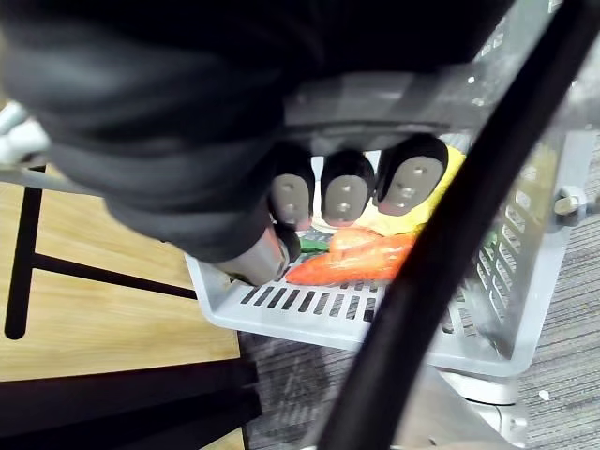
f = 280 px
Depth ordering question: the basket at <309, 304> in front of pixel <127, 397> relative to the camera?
yep
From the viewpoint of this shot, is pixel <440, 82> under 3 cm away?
nope
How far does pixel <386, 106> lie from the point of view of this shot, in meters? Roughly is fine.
Around 0.07 m.
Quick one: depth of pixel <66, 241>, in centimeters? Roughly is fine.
I'd estimate 41 cm.
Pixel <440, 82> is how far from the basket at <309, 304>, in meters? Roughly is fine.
It's about 0.27 m.
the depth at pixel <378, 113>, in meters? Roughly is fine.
Somewhere near 0.07 m.
